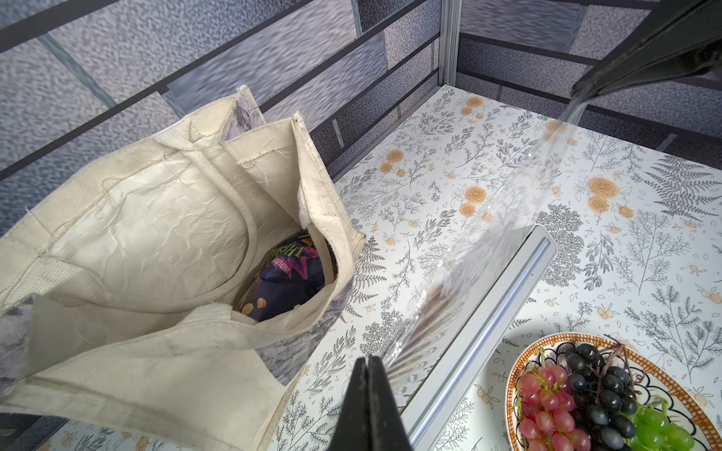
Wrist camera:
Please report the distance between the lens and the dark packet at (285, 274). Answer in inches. 14.1 in.
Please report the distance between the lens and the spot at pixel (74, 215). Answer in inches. 9.4 in.
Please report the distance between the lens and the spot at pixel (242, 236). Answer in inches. 15.7 in.
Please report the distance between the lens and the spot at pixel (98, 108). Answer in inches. 11.7 in.
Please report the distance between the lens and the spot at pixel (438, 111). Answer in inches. 26.3 in.
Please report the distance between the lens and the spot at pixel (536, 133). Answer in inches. 22.4 in.
